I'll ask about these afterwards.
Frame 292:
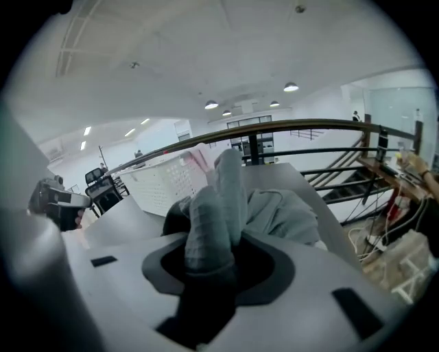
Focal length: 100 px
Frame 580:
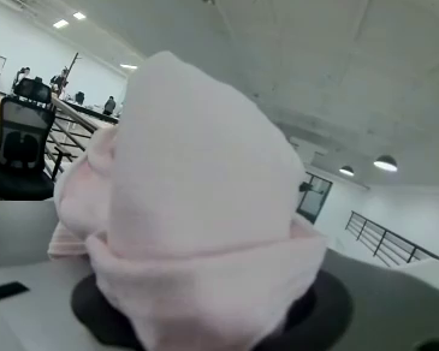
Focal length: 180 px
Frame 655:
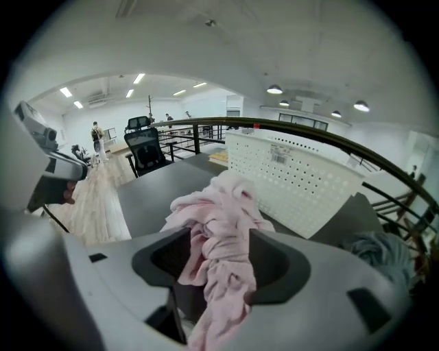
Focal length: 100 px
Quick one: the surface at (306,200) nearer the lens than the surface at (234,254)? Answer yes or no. no
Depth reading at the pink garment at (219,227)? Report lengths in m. approximately 0.145 m
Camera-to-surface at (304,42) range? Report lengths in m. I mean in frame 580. approximately 2.446 m
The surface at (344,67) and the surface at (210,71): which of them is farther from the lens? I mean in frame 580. the surface at (210,71)
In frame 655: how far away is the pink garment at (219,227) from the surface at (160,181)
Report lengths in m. approximately 0.405 m
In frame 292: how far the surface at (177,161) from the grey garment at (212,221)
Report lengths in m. approximately 0.276 m
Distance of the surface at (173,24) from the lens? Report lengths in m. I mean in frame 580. approximately 2.248 m
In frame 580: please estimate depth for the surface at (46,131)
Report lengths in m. approximately 1.232 m
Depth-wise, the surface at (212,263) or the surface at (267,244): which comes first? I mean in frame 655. the surface at (267,244)
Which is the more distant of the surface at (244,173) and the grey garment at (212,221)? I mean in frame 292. the surface at (244,173)
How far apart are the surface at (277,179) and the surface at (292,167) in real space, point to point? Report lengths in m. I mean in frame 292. approximately 0.179 m
